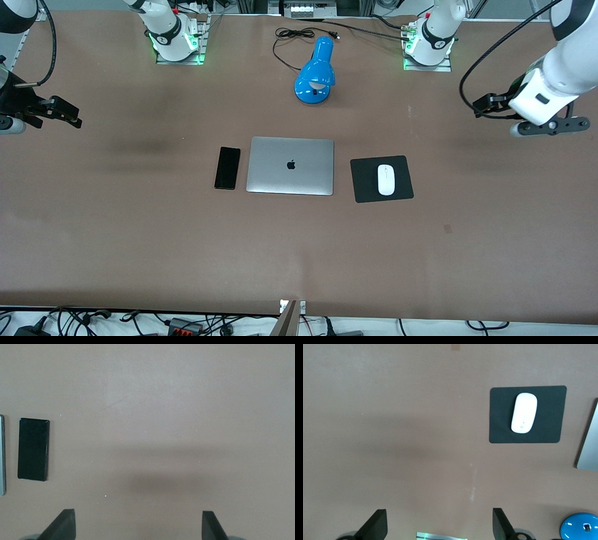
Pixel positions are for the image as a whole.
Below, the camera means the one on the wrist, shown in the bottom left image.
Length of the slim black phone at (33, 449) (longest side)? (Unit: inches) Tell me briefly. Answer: Roughly 6.1 inches.
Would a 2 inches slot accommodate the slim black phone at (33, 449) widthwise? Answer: No.
